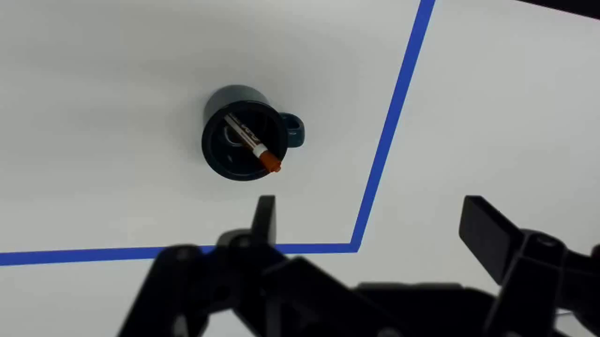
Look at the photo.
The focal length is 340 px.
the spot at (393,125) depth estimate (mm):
573
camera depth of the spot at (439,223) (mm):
711
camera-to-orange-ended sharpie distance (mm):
421
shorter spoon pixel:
Not visible.
